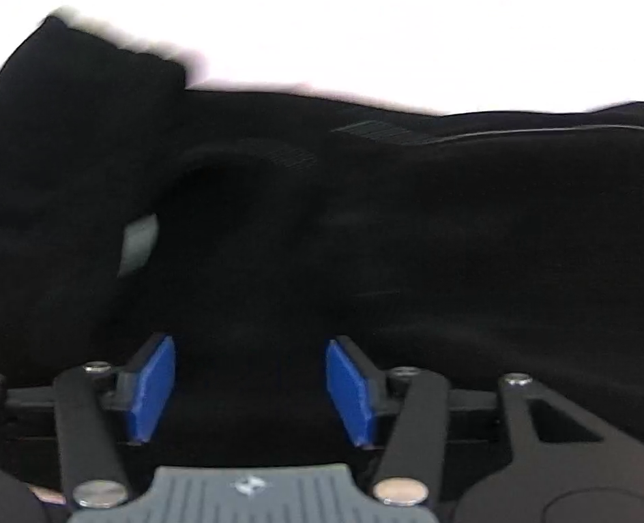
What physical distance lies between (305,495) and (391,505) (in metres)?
0.011

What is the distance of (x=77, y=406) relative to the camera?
7.7 cm

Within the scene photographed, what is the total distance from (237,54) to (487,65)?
219 mm

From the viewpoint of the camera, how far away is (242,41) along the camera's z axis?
42.9 centimetres

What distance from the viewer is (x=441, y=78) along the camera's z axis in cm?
38.1

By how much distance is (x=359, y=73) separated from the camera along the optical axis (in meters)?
0.390

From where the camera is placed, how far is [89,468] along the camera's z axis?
2.36 inches

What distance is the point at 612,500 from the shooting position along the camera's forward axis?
5.6cm

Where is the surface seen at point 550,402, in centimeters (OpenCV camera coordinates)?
(4.2, 2.6, 8.3)

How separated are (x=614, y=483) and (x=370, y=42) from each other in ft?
1.364

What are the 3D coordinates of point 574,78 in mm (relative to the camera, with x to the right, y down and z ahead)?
(221, -151, 377)

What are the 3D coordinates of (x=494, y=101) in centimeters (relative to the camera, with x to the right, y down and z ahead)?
(13.6, -12.0, 36.5)

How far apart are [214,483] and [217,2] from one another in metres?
0.518

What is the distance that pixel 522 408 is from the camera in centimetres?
8.1

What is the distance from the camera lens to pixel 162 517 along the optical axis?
0.176 feet

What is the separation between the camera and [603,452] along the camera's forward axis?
66mm
